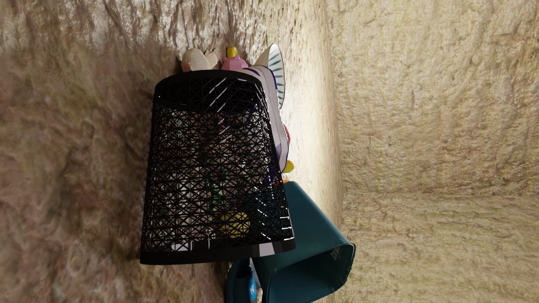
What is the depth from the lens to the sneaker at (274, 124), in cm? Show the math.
Edge pixels: (242, 68), (283, 169)
Physical span parallel to the image plane ≈ 20.8 cm
Span in pixels = √((283 − 242)² + (169 − 68)²) = 109 px
Focal length ≈ 390 px
Distance = focal length × physical span ÷ span in pixels = 390 × 20.8 ÷ 109 = 74.4 cm
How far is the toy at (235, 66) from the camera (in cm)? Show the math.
Edge pixels: (241, 58), (219, 129)
Physical span parallel to the image plane ≈ 15.8 cm
Span in pixels = √((241 − 219)² + (129 − 58)²) = 74 px
Distance = focal length × physical span ÷ span in pixels = 390 × 15.8 ÷ 74 = 83.3 cm
